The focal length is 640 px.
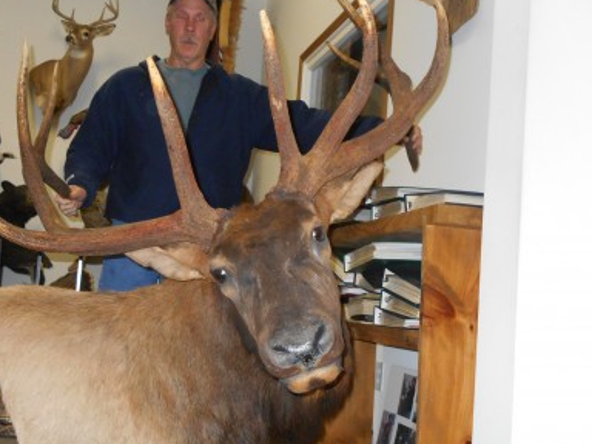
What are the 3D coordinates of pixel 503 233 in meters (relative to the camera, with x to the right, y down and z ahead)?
(0.60, 0.03, 1.93)

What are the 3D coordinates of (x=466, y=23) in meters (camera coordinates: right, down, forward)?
(0.81, -0.95, 3.16)

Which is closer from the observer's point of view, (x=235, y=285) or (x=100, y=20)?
(x=235, y=285)

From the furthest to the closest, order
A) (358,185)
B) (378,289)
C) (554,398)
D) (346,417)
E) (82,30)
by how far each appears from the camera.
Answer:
(82,30), (346,417), (378,289), (358,185), (554,398)

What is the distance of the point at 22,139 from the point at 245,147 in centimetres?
118

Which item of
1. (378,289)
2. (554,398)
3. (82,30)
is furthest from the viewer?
(82,30)

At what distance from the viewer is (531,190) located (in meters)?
1.85

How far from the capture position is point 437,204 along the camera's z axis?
2.25 m

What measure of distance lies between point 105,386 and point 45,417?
0.22 metres

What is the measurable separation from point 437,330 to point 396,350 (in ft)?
4.78

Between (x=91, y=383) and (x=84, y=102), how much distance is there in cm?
573

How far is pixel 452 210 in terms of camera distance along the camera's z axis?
86.9 inches

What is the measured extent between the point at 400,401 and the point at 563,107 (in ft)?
6.46

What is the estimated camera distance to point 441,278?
2.12 meters

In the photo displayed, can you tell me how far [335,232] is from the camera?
3.06 m

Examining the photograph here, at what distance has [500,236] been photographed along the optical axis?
1.94m

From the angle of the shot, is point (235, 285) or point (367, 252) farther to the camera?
point (367, 252)

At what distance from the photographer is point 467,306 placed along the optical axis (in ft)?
6.98

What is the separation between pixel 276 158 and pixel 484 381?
15.2 feet

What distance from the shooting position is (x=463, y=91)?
3.15 metres

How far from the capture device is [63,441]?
1973mm

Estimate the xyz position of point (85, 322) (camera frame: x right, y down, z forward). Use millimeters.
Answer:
(-735, 353, 2158)
